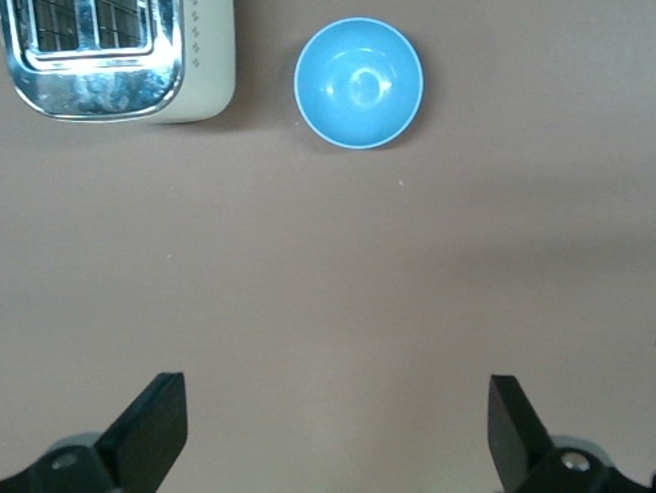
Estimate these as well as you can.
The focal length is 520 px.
Teleop here, how wide is the blue bowl so I can set the jaws? (in cm)

about 13.7 centimeters

